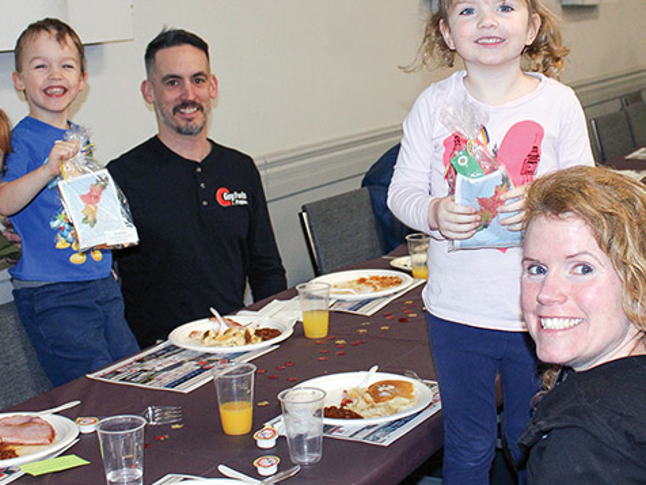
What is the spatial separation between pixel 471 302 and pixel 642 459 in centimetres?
103

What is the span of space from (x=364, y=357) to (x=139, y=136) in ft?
6.33

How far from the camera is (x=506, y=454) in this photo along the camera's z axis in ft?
9.87

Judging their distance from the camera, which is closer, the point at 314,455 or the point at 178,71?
the point at 314,455

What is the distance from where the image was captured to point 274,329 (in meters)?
2.66

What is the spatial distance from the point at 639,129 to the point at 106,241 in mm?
5942

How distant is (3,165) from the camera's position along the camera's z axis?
8.47ft

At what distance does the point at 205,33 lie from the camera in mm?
4291

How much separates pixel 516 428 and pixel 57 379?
4.06 ft

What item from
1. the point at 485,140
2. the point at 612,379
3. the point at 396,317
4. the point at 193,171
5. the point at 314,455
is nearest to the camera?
the point at 612,379

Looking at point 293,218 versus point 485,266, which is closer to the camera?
point 485,266

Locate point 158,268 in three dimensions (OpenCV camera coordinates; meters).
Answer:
(-0.55, 0.09, 3.36)

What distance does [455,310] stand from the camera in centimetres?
225

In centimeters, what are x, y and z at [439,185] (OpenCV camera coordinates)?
(27, -13, 233)

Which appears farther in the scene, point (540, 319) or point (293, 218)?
point (293, 218)

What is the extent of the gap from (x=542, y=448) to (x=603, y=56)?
25.4ft

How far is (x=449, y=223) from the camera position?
2087mm

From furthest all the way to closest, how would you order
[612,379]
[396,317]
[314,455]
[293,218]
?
[293,218]
[396,317]
[314,455]
[612,379]

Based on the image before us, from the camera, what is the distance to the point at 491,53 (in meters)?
2.17

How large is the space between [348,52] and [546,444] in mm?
4185

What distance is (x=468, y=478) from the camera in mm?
2228

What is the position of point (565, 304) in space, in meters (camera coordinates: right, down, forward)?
(0.36, 0.09, 1.44)

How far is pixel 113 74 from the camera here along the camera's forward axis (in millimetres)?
3902
